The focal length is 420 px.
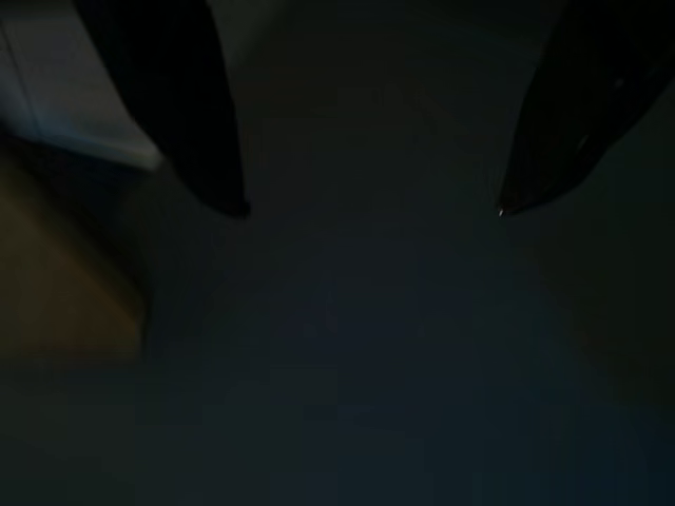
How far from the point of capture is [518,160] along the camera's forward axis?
0.100m

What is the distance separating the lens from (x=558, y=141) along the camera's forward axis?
0.270 ft
